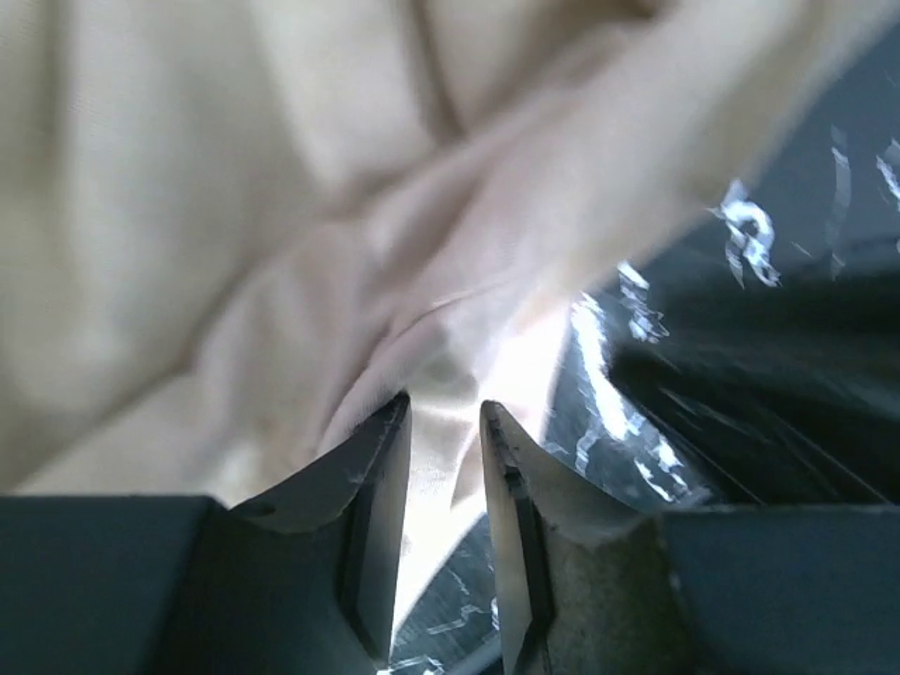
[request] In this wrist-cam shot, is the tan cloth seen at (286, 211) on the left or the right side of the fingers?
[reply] left
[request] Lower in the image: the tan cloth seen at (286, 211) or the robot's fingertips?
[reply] the robot's fingertips
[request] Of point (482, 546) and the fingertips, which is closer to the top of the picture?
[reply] the fingertips
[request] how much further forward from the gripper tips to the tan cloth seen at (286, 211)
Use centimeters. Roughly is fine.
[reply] 2
